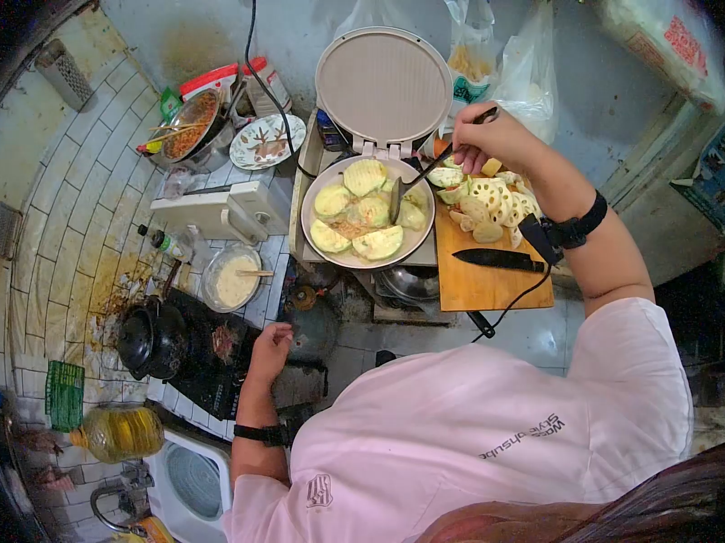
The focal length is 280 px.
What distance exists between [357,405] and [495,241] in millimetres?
427

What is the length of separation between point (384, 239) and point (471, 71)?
399 mm

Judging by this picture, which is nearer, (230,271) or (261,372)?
(261,372)

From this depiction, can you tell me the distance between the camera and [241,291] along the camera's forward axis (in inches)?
30.44

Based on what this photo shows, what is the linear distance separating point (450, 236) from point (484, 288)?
0.13m

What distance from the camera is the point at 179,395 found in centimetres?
72.6

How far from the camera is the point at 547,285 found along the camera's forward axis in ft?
1.66

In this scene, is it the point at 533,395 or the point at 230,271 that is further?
the point at 230,271

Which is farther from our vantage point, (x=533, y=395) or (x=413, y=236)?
(x=413, y=236)

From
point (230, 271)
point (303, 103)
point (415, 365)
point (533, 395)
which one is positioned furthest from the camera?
point (230, 271)

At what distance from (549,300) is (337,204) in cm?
49.5

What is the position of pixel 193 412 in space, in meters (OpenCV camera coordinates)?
(-0.553, 0.446, 0.695)

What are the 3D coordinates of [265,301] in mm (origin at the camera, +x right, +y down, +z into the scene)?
(-283, 86, 780)

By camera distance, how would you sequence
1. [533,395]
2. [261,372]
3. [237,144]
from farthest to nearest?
[237,144] → [261,372] → [533,395]

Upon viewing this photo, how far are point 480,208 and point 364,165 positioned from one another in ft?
0.88

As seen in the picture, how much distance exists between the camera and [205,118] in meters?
0.58

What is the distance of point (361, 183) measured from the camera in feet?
1.90

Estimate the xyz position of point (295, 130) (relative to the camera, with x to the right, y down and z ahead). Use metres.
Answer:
(-0.167, -0.351, 0.616)

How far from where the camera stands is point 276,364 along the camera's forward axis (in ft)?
1.52

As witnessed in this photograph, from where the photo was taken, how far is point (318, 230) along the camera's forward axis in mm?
555

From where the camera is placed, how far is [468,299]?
0.52m

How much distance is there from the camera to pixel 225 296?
30.55 inches

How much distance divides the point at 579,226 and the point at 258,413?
1.788 feet
